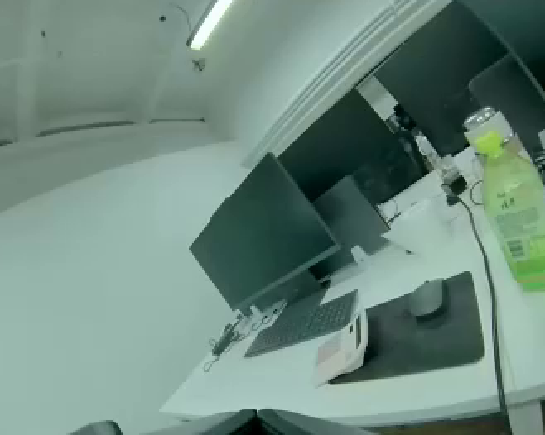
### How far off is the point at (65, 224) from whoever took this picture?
5.8 feet

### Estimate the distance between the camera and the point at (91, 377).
4.0 feet

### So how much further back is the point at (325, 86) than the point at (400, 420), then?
8.4 feet

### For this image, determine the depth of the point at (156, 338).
5.4 feet

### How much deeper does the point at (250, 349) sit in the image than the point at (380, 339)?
1.2 feet

